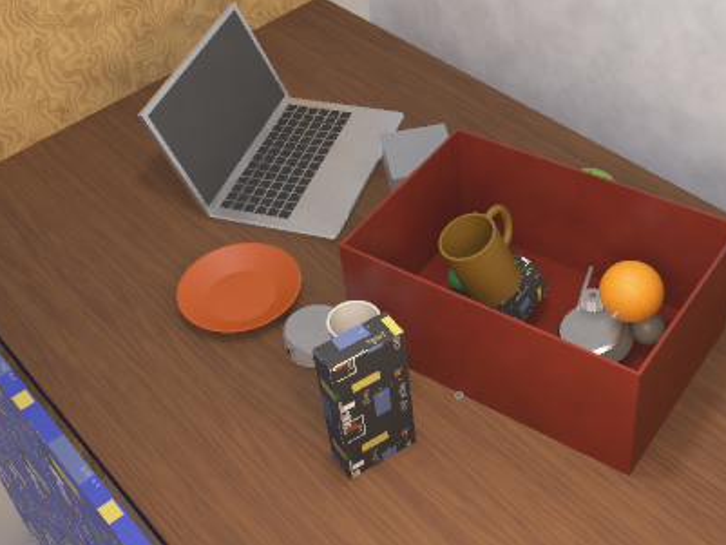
Please verify whether the lens is less than 2 metres from the mug at x=489, y=267.
=> Yes.
Judging from the image, how far is the can at x=598, y=334 from the plate at x=238, y=286? Tell me briefly.
=> Roughly 0.49 metres in a straight line.
Which of the can at x=598, y=334 and the laptop at x=263, y=140 is the camera farther from? Answer in a sentence.
=> The laptop is deeper.
Compute the depth of the spot at x=542, y=321 in camera coordinates. Tell me briefly.
=> Roughly 1.40 metres.
How far from the camera would you say the plate at x=238, y=286 is? Tell me briefly.
=> Maybe 1.50 metres.
